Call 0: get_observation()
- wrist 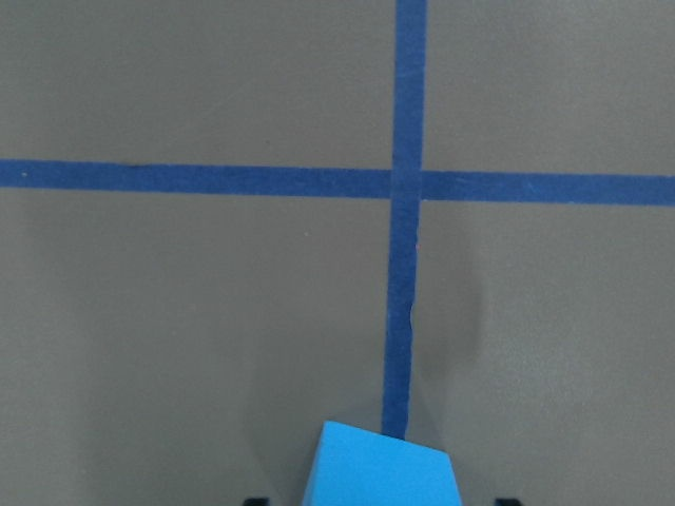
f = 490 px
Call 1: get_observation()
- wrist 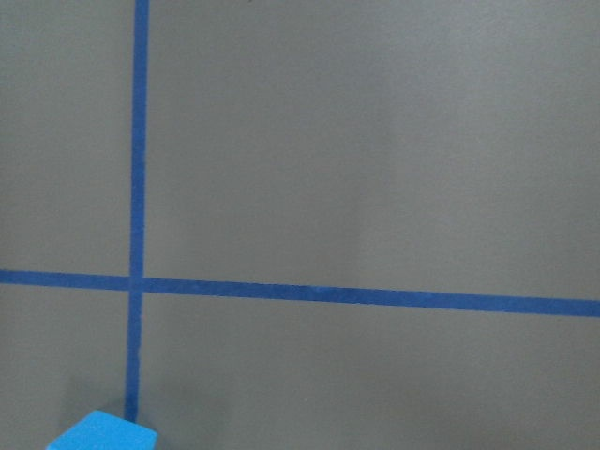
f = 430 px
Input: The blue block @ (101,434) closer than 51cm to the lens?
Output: Yes
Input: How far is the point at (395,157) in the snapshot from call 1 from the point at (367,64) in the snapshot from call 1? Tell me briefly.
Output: ~6.2cm
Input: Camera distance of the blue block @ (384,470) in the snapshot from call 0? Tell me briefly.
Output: It's roughly 16.2cm from the lens.
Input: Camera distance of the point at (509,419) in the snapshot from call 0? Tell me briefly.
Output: Approximately 18.0cm.
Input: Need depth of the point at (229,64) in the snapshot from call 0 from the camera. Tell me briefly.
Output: Approximately 16.4cm.
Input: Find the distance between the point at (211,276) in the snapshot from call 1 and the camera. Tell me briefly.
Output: Around 28.8cm.
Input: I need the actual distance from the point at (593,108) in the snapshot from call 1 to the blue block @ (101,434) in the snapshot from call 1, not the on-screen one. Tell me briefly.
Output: approx 36.6cm
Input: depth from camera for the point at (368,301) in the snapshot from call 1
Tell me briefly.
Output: It's roughly 27.5cm from the lens.
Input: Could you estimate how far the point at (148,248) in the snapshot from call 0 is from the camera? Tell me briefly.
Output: 17.7cm from the camera.
